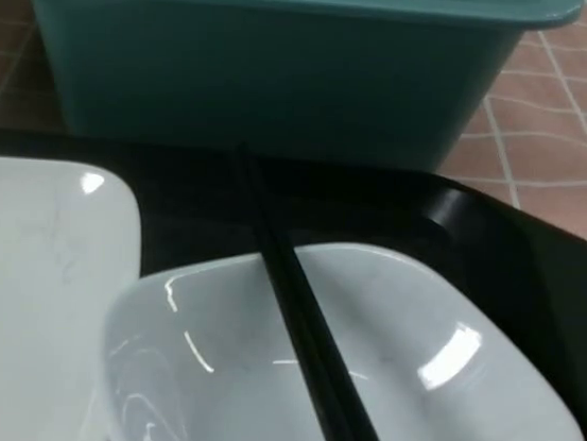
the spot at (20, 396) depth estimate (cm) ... 30.3
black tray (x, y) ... (539, 270)
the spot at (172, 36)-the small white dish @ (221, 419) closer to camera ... small white dish @ (221, 419)
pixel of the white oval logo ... Not visible
